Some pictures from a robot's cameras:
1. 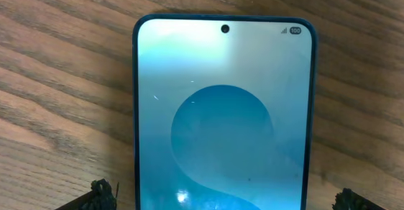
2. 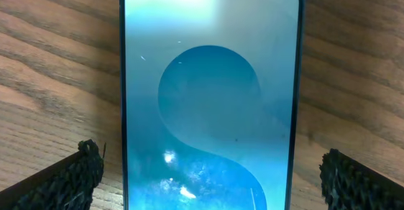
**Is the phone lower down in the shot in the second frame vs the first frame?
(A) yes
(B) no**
(B) no

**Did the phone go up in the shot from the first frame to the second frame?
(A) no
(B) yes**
(B) yes

